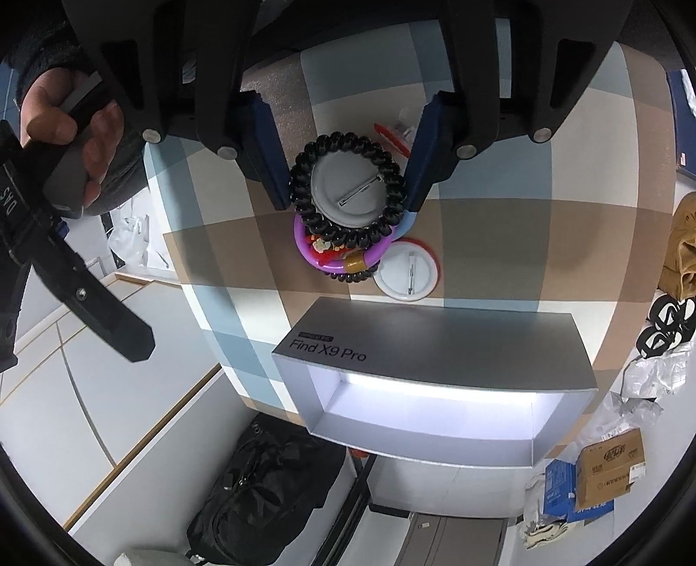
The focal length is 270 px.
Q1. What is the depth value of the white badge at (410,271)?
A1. 0.157 metres

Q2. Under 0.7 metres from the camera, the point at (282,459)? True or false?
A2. True

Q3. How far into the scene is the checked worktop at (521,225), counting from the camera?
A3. 0.120 metres

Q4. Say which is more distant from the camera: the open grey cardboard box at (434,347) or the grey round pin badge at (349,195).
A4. The open grey cardboard box

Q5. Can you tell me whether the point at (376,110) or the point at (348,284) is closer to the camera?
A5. The point at (376,110)

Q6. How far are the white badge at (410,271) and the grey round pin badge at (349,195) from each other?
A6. 0.071 metres

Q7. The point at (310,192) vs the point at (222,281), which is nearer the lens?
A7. The point at (310,192)

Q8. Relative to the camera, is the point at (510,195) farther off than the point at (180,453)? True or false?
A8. False

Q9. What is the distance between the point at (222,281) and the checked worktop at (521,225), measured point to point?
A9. 0.241 metres

